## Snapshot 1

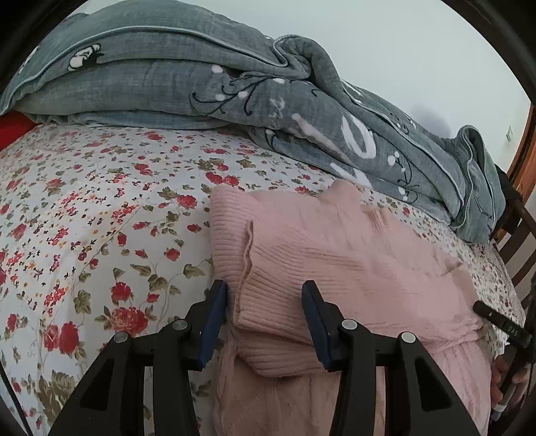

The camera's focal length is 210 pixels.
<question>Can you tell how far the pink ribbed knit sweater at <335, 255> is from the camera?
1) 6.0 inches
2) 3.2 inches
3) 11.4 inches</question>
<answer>1)</answer>
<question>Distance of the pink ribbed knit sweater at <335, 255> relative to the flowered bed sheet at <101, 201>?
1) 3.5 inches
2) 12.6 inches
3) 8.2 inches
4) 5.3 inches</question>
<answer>3)</answer>
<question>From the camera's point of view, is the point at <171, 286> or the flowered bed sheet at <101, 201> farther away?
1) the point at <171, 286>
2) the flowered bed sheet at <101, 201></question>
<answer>2)</answer>
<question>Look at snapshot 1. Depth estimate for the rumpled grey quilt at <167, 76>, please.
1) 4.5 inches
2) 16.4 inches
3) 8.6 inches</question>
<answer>3)</answer>
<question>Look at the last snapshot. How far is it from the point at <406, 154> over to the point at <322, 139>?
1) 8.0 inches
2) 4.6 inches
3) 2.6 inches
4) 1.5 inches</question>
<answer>1)</answer>
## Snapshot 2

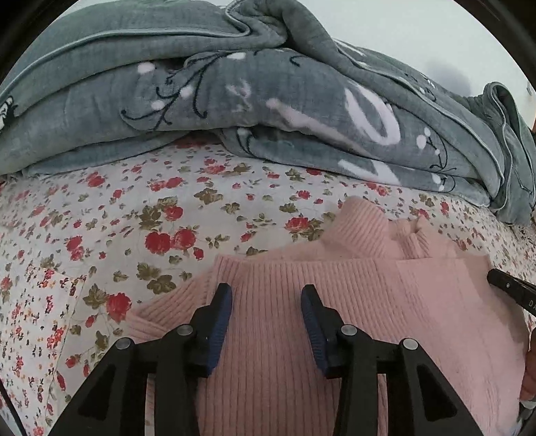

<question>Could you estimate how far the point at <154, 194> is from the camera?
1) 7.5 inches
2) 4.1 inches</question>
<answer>1)</answer>
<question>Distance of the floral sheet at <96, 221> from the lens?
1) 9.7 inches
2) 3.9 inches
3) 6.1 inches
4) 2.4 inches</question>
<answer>3)</answer>
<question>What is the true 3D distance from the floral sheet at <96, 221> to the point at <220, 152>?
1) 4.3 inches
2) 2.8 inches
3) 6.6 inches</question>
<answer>3)</answer>
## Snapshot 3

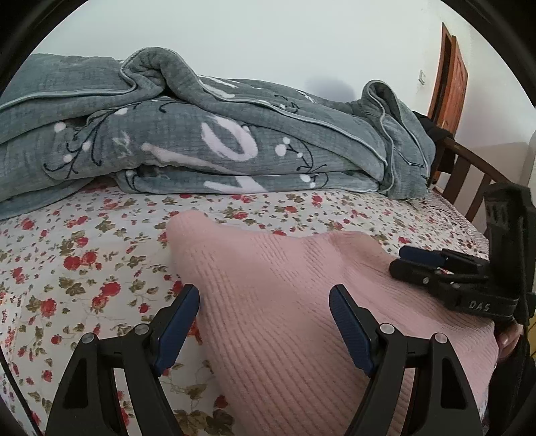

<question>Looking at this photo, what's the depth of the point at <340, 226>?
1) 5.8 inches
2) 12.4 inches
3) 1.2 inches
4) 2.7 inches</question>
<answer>2)</answer>
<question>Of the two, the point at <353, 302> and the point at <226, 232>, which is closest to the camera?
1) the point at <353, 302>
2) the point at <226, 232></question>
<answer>1)</answer>
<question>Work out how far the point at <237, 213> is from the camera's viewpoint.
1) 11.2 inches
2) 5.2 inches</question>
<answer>1)</answer>
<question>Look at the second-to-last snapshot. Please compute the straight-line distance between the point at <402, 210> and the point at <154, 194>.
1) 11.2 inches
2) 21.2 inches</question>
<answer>1)</answer>
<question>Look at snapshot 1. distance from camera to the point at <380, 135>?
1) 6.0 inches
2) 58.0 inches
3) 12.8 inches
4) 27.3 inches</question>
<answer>3)</answer>
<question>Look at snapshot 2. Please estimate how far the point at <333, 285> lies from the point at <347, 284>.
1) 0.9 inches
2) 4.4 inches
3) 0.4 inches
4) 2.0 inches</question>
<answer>3)</answer>
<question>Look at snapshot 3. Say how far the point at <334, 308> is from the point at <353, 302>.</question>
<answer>0.6 inches</answer>
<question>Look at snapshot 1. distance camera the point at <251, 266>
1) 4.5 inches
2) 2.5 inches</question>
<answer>1)</answer>
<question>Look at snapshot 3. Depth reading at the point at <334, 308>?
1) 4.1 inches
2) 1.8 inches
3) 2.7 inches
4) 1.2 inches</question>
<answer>1)</answer>
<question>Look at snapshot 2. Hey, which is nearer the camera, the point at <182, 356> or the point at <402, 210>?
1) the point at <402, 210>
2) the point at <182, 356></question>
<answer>2)</answer>
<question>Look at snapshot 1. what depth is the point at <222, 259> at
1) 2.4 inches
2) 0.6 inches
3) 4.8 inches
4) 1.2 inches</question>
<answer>3)</answer>
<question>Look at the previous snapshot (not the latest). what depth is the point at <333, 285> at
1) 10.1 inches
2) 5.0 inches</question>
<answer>2)</answer>
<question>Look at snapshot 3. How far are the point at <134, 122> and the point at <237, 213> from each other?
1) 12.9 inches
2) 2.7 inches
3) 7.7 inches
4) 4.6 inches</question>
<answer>3)</answer>
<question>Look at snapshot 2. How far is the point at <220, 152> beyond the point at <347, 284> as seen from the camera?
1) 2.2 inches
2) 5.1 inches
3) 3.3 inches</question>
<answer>2)</answer>
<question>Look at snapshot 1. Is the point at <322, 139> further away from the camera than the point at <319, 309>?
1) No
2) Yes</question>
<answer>2)</answer>
